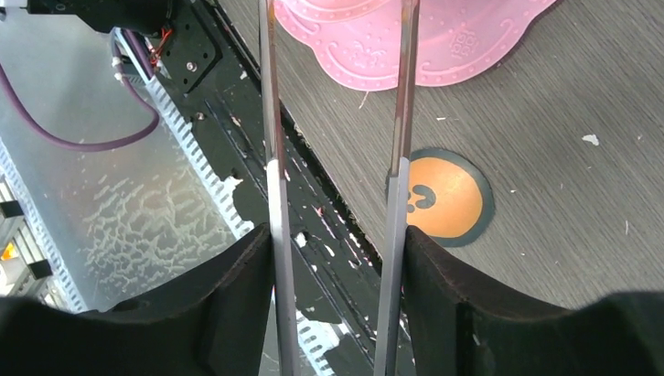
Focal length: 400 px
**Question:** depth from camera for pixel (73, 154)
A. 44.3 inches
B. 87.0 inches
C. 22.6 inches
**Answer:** C

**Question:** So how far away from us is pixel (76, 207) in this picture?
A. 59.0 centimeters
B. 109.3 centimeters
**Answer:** A

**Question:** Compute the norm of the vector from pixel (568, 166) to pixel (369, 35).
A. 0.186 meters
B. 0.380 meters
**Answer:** A

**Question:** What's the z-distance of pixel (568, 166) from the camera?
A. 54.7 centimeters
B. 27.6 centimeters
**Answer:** B

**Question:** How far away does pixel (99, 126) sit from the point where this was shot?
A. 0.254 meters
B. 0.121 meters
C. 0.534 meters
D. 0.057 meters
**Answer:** C

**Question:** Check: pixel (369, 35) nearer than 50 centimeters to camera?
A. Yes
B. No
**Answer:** A

